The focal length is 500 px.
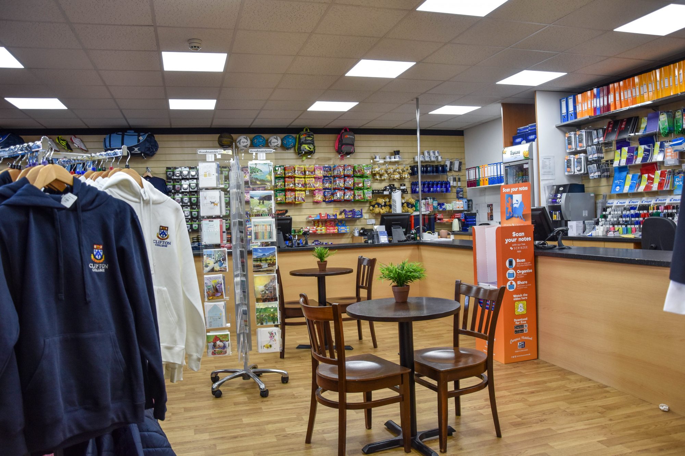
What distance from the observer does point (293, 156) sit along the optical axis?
366 inches

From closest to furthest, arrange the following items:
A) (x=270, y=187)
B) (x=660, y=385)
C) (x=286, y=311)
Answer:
(x=660, y=385) → (x=270, y=187) → (x=286, y=311)

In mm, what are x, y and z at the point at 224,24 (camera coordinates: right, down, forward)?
(-1046, -1798, 4391)

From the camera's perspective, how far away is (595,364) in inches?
144

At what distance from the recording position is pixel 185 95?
658cm

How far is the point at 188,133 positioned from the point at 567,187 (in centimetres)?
626

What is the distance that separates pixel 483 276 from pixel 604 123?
13.2 ft

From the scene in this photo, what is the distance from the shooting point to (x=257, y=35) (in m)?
4.67

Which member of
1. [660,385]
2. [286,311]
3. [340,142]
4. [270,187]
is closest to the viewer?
[660,385]

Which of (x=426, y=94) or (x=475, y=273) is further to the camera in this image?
(x=426, y=94)

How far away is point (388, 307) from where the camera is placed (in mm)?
2924

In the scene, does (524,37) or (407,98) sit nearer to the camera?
(524,37)

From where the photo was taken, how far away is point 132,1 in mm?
3848

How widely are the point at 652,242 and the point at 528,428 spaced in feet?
8.66

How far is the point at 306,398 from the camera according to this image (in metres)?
3.67

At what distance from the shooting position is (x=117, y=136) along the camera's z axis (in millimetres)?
8266

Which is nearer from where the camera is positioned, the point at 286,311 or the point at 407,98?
the point at 286,311

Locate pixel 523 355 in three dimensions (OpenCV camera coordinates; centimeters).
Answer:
(155, 109, 424)

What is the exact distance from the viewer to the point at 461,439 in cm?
286

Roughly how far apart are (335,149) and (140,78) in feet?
14.2

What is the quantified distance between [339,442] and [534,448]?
42.8 inches

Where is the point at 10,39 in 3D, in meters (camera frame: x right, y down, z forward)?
(-2.96, -1.68, 4.42)

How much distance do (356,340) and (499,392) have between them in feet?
6.68
